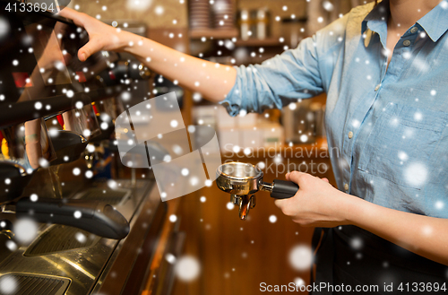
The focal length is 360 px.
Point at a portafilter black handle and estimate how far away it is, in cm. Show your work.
Location: (76, 215)
Edges: (16, 203), (128, 225)
Span in pixels = √((128 - 16)² + (225 - 203)²) = 114 px
Actual span ≈ 12.5 cm
Distance = focal length × actual span / span in pixels = 360 × 12.5 / 114 = 39.5 cm
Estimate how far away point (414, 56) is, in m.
0.428
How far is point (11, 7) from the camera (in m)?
0.354
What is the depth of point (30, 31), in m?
0.386
